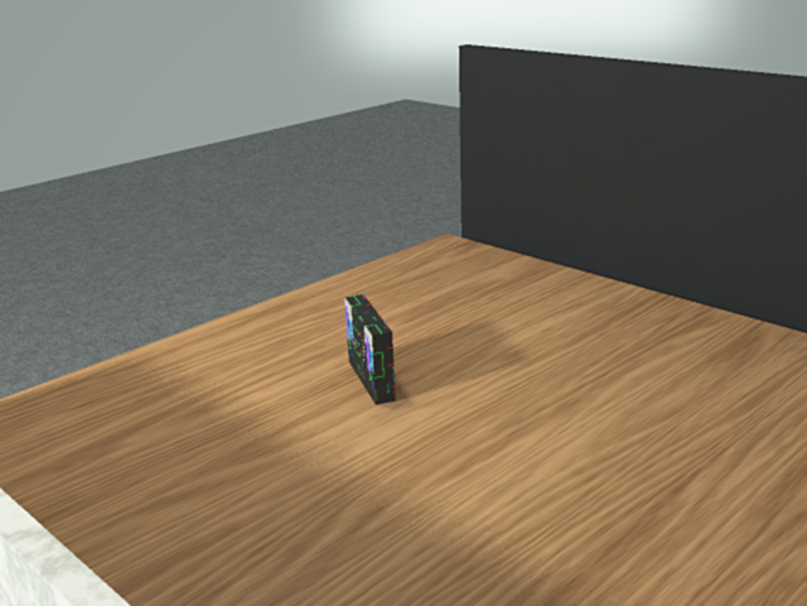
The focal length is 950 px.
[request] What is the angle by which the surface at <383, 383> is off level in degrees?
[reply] 90 deg
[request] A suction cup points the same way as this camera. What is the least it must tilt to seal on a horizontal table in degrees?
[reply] 67 deg
